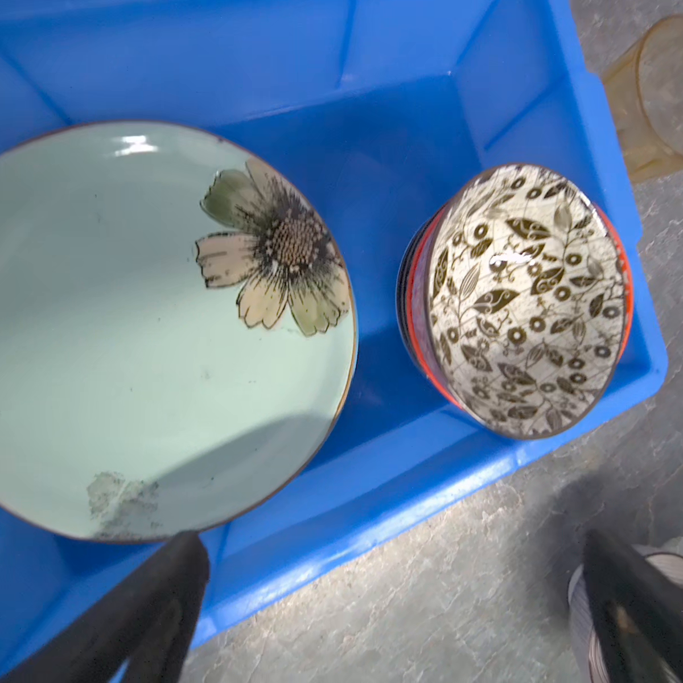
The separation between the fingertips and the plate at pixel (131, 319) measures 18.4 cm.
